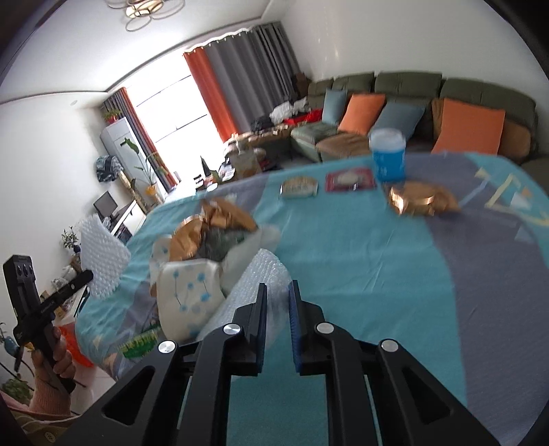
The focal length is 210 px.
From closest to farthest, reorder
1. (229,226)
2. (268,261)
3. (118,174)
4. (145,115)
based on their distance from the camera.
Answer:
(268,261) → (229,226) → (118,174) → (145,115)

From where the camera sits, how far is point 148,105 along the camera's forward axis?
2600 millimetres

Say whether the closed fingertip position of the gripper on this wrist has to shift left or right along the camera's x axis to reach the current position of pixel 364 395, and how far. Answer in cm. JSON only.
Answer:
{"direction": "right", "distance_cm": 2.3}

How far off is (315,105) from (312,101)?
18.8 cm

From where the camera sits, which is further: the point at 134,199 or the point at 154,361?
the point at 134,199

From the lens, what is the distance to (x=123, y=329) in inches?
8.74

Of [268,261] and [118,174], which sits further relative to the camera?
[118,174]

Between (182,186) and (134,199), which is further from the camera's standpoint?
(182,186)

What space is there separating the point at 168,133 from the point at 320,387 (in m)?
3.964

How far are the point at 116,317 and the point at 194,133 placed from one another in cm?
368.9

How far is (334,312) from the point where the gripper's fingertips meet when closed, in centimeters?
6.9

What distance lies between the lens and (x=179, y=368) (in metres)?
0.058

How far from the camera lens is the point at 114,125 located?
2.175 m

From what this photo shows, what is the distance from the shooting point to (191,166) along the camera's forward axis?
11.403 feet

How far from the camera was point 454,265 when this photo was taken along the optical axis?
0.491 feet

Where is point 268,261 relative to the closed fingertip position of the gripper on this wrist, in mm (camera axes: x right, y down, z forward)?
(-7, -19, 18)

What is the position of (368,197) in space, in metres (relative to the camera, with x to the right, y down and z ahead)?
(0.130, -0.056, 0.273)

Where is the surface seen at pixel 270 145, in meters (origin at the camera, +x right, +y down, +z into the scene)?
(-0.059, -0.999, 2.147)

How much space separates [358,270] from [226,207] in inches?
6.42

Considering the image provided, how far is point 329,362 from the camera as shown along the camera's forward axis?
0.203 ft

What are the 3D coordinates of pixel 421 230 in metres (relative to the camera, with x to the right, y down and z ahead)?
(0.166, -0.008, 0.199)

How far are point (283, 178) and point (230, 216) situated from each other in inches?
7.18

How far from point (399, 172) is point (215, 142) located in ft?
11.996

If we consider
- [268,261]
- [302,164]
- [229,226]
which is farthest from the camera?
[302,164]

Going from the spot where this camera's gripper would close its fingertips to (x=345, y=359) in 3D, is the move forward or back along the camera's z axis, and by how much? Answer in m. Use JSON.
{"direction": "back", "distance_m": 0.071}

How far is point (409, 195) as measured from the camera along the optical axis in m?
0.224

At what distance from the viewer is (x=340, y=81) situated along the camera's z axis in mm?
1646
